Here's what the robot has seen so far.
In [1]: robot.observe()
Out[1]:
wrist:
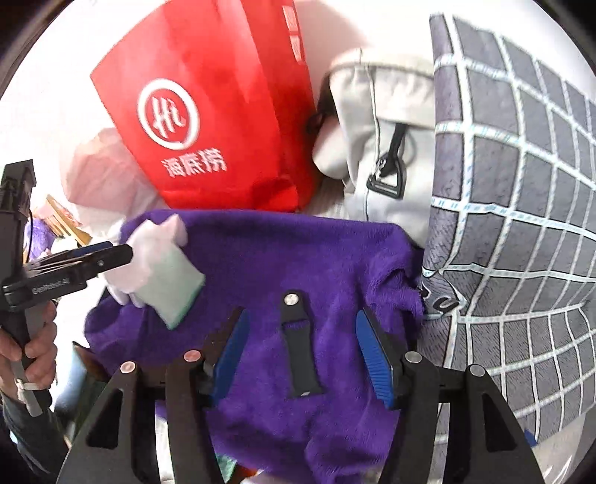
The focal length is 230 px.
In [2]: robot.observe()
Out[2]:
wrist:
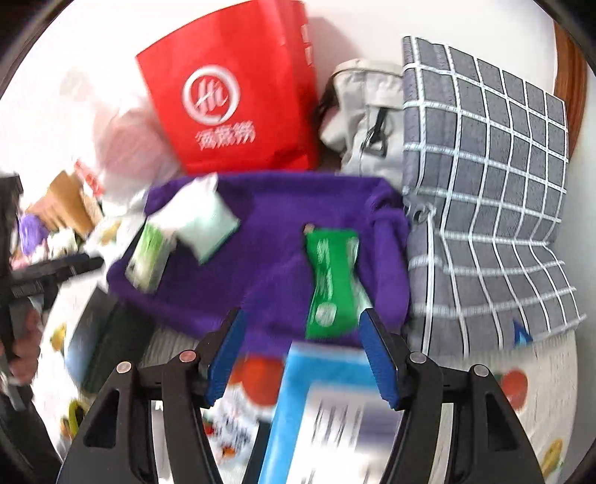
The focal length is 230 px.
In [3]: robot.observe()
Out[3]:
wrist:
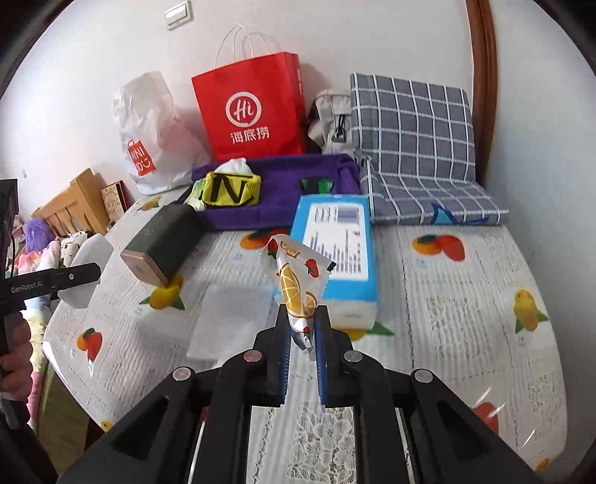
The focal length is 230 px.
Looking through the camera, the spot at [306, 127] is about 49.6 cm away.
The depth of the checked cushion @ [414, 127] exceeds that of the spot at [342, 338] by 26.0 cm.
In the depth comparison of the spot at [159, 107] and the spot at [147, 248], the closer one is the spot at [147, 248].
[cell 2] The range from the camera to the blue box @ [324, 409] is 10.8 cm.
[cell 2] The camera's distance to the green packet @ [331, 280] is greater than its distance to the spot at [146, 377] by 14.2 cm.
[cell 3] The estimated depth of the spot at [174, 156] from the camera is 45.6 cm.
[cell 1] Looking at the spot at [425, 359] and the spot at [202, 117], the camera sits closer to the spot at [425, 359].
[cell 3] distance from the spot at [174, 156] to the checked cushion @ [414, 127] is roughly 53.1 cm
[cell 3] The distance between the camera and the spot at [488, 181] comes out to 46.7 cm.
